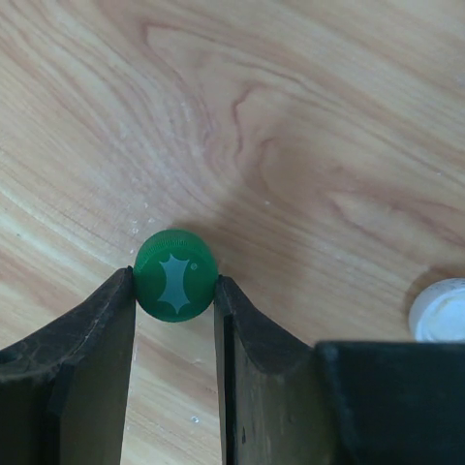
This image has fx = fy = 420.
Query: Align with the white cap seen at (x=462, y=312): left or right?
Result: Right.
